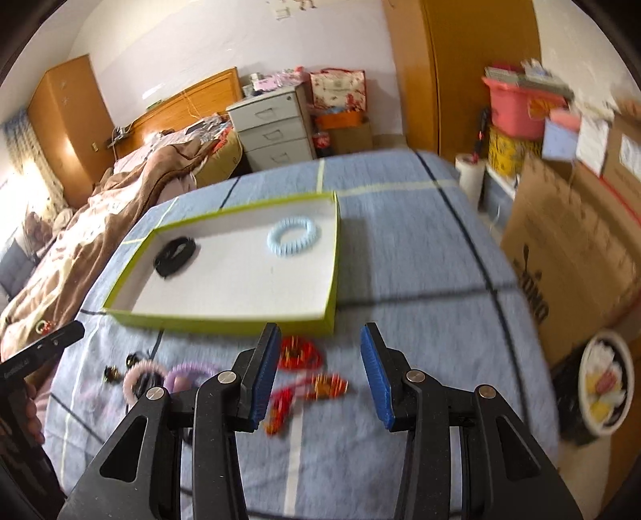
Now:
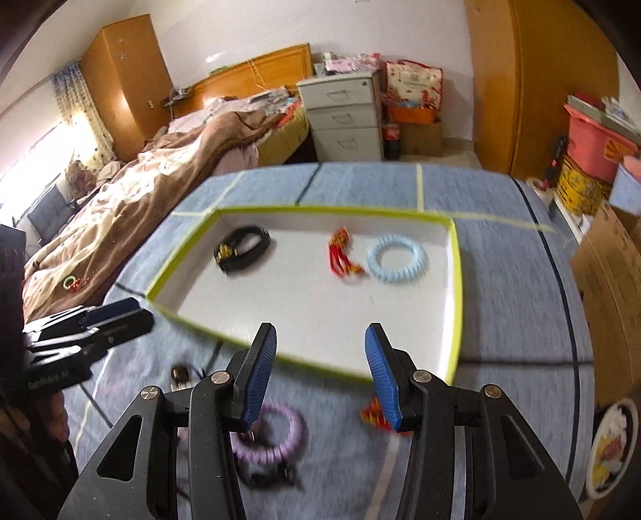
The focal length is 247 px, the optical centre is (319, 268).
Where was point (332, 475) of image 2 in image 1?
hidden
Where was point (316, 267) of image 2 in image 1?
[230, 257]
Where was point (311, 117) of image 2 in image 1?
[243, 138]
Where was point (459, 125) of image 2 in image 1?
[388, 121]
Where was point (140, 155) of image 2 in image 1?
[90, 199]
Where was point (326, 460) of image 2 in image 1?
hidden
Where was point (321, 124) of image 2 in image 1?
[254, 144]
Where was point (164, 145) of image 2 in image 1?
[111, 186]
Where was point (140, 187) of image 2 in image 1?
[92, 229]
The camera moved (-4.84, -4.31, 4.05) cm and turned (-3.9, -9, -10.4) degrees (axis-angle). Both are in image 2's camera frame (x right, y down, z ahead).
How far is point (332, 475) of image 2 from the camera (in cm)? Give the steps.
Match in image 1: hidden, so can't triangulate
Estimated depth ≈ 11.4 cm
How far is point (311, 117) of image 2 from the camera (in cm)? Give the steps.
Match in image 1: (243, 138)
Lens distortion: too large to triangulate
Estimated depth ≈ 115.3 cm
